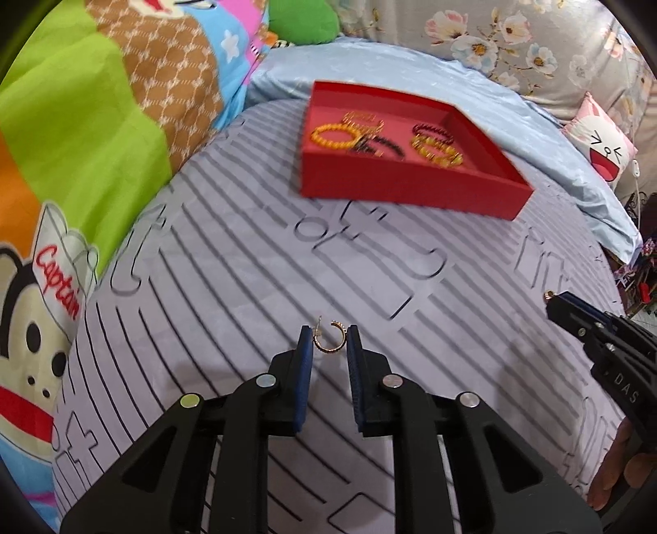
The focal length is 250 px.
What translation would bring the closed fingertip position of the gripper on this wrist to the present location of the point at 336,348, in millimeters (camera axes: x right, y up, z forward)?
(5, -13, 15)

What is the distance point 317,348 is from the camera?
0.146 m

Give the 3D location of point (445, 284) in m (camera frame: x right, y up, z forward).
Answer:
(0.089, -0.013, 0.177)

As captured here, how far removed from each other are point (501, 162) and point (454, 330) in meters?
0.230

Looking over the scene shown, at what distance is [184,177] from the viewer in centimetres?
22.3

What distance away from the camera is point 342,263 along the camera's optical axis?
7.10 inches

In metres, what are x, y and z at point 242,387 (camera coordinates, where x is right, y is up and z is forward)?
(-0.028, -0.039, 0.072)

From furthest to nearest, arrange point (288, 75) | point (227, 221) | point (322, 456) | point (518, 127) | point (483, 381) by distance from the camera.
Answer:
point (518, 127) > point (288, 75) > point (227, 221) > point (483, 381) > point (322, 456)

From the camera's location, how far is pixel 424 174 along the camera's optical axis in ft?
0.623

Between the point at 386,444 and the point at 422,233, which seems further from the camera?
the point at 422,233

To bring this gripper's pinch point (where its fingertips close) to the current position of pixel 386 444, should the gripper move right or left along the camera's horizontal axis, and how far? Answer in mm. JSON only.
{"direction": "right", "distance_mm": 33}

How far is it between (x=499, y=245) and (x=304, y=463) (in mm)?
243

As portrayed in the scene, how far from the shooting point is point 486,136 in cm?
26.0

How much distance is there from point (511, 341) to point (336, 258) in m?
0.155

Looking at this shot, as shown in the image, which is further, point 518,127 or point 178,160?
point 518,127

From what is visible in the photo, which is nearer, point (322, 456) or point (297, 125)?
point (322, 456)

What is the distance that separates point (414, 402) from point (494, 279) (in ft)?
0.556

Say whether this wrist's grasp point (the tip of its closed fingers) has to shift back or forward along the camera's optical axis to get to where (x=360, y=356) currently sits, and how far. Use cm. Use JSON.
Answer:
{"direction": "back", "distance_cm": 3.7}

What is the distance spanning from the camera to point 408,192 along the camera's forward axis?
0.685 ft

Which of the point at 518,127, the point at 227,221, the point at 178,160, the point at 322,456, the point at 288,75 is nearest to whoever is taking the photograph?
the point at 322,456

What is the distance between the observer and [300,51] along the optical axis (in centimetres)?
52.6

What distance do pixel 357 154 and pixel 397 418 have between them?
173 mm

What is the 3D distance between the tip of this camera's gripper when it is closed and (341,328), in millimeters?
21

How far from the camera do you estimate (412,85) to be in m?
0.396

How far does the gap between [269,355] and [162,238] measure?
134 millimetres

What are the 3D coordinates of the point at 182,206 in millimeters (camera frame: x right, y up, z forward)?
(-133, 56, 199)

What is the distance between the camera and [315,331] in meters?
0.151
